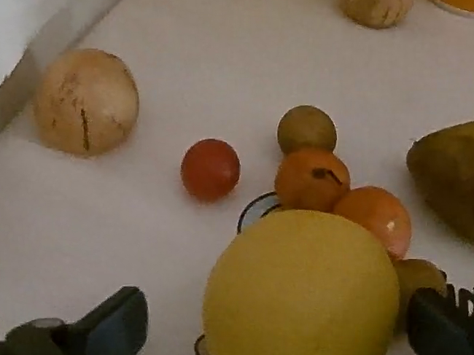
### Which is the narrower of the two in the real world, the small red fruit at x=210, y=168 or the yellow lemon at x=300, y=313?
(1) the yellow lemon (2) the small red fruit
(2) the small red fruit

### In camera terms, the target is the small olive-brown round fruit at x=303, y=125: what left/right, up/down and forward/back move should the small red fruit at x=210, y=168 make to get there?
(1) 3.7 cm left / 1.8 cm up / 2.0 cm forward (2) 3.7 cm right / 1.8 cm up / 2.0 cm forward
(2) 3.7 cm right / 1.8 cm up / 2.0 cm forward

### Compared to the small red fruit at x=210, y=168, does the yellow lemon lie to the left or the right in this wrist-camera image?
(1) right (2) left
(1) right

